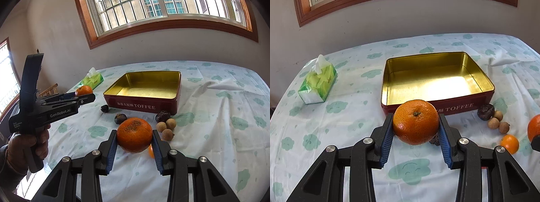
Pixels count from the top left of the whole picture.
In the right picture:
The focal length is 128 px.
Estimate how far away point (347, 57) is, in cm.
50.2
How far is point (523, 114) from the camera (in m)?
0.218
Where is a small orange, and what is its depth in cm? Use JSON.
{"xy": [509, 143], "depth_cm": 15.6}
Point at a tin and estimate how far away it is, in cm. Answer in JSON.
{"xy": [435, 75], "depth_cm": 35.5}
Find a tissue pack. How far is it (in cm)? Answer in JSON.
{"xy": [318, 84], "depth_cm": 28.5}
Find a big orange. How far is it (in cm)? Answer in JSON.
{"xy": [416, 122], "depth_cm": 9.5}
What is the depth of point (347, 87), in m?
0.339
